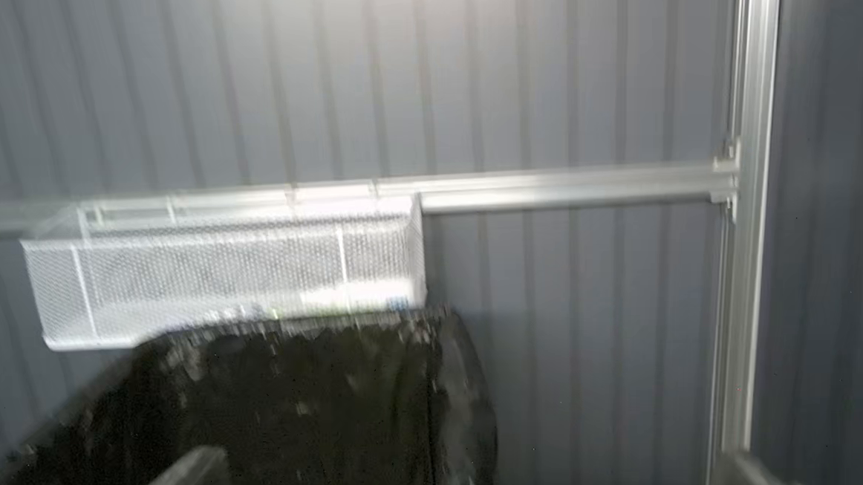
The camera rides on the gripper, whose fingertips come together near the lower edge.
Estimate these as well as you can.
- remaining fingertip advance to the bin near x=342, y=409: 281 millimeters
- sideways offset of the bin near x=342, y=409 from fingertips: Left by 122 millimeters
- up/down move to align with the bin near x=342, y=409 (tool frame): Down by 307 millimeters
